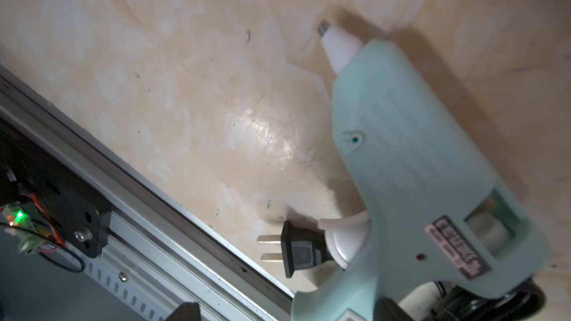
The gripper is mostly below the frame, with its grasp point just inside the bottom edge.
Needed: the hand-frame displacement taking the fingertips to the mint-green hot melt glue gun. Estimate: 55 mm to the right, 43 mm up and 2 mm forward.
